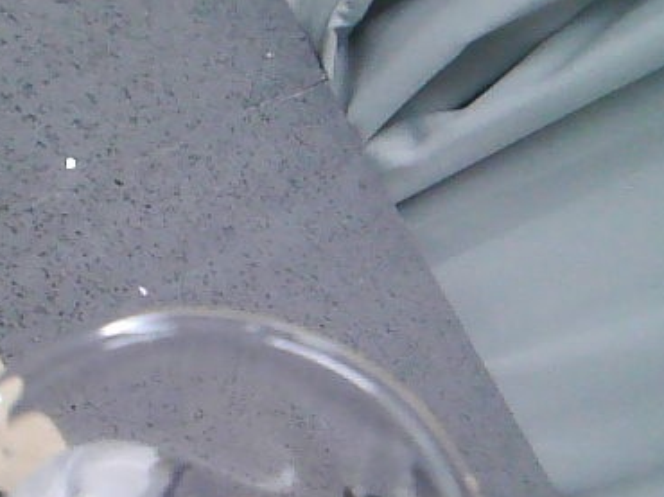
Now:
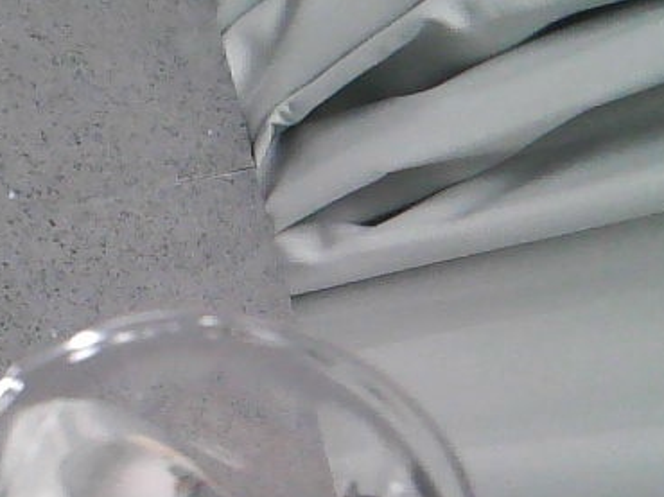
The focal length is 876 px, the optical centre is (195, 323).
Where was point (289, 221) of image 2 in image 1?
[376, 126]
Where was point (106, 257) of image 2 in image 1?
[183, 204]
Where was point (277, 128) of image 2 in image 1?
[340, 32]
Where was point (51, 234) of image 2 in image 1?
[119, 193]
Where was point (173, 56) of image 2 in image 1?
out of view
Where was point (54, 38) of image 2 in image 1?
out of view
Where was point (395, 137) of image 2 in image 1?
[467, 3]
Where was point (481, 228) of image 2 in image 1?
[585, 76]
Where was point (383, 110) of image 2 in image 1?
out of view
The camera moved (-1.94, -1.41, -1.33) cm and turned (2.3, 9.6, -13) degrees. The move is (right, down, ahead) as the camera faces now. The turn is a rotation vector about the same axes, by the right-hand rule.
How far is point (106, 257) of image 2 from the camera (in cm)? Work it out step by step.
Same point in image 1: (183, 204)
Lens distortion: small
Corrected for the turn = (183, 204) rotated by (-2.3, -9.6, 13) degrees = (60, 222)
Parallax in x = 60 - 106 = -46 px
Pixels from centre = 60 - 195 = -135 px
Depth = (focal length · move right - pixels from centre · move ahead) / parallax = (876 · (-1.94) - (-135) · (-1.33)) / (-46) = (-1699.44 - 179.55) / (-46) = -1878.99 / (-46) = 40.8 cm
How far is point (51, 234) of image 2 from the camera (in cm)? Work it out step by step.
Same point in image 1: (119, 193)
Lens distortion: small
Corrected for the turn = (119, 193) rotated by (-2.3, -9.6, 13) degrees = (-2, 195)
Parallax in x = -2 - 51 = -53 px
Pixels from centre = -2 - 195 = -197 px
Depth = (focal length · move right - pixels from centre · move ahead) / parallax = (876 · (-1.94) - (-197) · (-1.33)) / (-53) = (-1699.44 - 262.01) / (-53) = -1961.45 / (-53) = 37.0 cm
